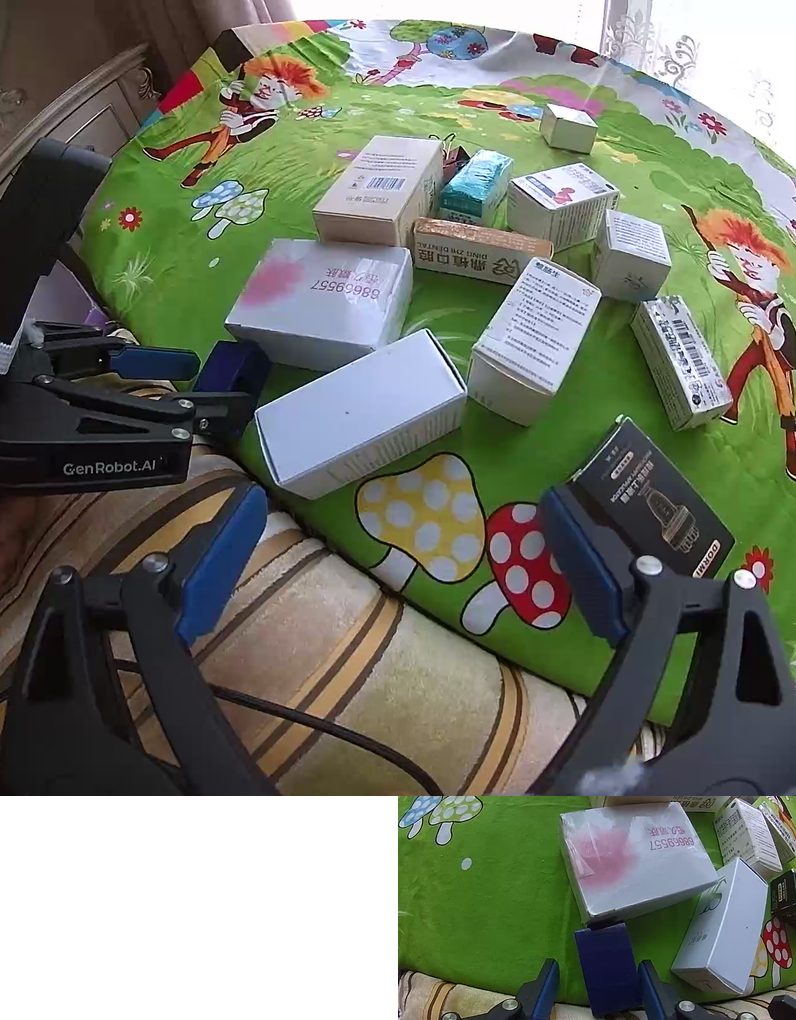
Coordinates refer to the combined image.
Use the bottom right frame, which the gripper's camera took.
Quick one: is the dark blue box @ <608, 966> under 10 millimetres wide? no
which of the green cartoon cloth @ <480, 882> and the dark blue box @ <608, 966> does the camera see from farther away the green cartoon cloth
